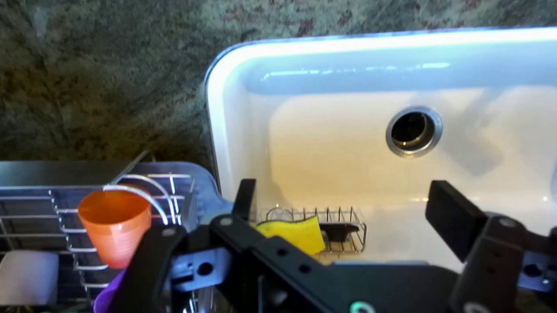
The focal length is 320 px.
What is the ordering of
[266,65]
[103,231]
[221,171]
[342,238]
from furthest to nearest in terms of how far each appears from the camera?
1. [342,238]
2. [266,65]
3. [221,171]
4. [103,231]

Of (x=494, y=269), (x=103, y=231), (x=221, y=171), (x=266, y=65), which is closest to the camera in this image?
(x=494, y=269)

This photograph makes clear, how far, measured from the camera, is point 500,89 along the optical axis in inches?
23.18

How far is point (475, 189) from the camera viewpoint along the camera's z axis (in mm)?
670

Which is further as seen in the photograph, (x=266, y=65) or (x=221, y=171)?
(x=266, y=65)

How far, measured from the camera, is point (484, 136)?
630 millimetres

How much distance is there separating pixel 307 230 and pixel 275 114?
0.224m

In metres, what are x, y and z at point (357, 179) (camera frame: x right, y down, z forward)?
(0.162, 0.047, 0.672)

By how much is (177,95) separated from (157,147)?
0.083 m

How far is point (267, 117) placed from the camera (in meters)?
0.613

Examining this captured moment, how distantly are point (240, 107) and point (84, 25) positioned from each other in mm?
232

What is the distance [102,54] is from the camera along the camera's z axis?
1.297 feet

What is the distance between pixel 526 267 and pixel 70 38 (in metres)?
0.477

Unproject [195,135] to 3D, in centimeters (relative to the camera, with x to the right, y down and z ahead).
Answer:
(-11.6, -3.1, 43.6)

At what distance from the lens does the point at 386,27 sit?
0.371m

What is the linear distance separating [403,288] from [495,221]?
57 millimetres

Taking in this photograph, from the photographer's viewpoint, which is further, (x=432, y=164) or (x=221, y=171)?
(x=432, y=164)

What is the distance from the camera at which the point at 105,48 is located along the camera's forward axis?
1.287 feet

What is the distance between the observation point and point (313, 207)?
26.35 inches

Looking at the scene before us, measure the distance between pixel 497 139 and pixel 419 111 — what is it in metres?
0.163

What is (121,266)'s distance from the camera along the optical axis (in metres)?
0.388

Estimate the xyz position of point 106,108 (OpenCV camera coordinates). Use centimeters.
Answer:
(-23.2, -6.5, 42.5)

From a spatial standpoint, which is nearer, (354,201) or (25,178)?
(25,178)
